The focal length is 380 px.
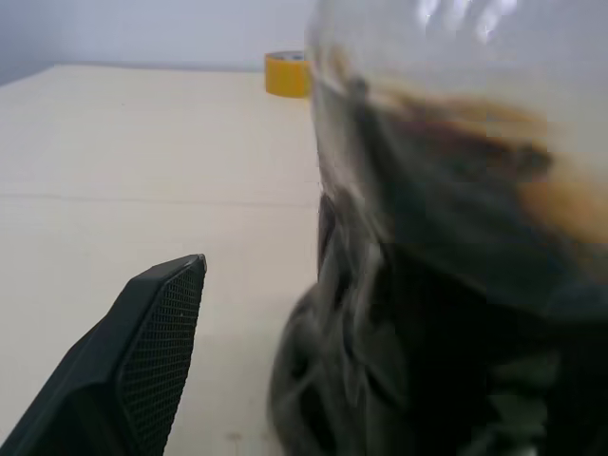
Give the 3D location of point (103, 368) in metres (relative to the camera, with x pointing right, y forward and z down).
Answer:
(-0.032, 0.060, 0.022)

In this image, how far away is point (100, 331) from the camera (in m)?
0.066

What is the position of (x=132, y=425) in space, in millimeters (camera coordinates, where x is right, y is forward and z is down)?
(-28, 61, 32)

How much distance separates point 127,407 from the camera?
0.199 feet

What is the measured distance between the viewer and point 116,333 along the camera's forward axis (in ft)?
0.214

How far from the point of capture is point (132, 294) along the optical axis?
74 millimetres

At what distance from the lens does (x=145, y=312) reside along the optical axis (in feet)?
0.228

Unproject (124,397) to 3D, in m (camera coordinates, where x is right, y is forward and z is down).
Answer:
(-0.029, 0.060, 0.027)

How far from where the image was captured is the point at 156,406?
6.9 cm

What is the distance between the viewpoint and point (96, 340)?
0.064m

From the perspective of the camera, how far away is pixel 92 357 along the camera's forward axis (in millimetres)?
61

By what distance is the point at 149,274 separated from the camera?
0.083 metres
